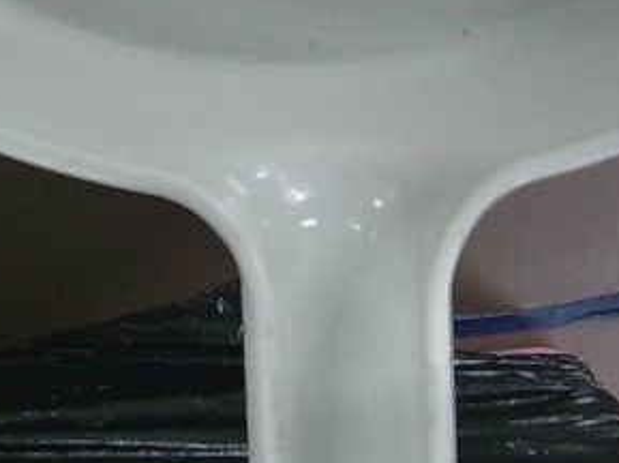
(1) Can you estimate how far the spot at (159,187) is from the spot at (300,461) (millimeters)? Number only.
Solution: 46
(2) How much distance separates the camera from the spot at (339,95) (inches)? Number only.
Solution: 7.3
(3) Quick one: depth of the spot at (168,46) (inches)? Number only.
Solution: 7.8
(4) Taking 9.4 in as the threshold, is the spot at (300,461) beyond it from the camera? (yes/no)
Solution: No.
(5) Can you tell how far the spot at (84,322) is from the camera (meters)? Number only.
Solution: 0.256
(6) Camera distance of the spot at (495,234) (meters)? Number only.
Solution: 0.265
